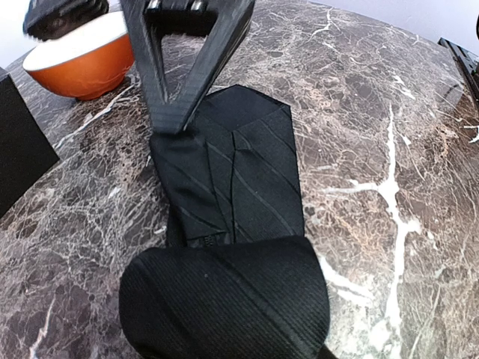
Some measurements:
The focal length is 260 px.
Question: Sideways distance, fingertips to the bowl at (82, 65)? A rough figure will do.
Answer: left: 11 cm

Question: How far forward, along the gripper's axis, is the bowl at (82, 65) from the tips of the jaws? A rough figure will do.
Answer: approximately 11 cm

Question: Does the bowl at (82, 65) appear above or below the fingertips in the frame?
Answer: above

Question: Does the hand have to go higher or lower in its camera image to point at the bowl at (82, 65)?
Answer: up

